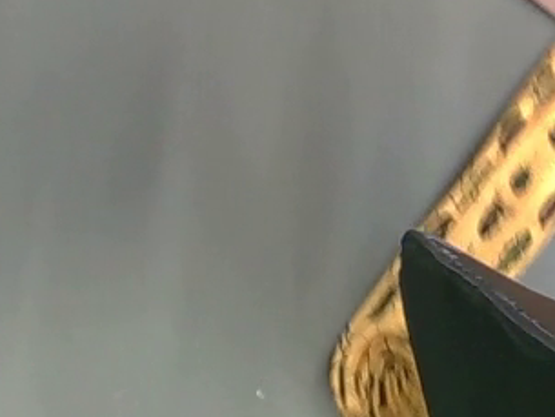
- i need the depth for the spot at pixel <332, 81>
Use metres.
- 0.306 metres
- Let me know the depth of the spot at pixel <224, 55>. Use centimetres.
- 27.2 centimetres
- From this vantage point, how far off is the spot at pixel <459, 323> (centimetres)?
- 12.2 centimetres
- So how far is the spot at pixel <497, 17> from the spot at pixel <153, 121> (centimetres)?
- 20.0 centimetres
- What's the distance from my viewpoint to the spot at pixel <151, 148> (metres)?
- 0.257 metres
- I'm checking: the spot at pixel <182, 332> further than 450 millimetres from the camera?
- no
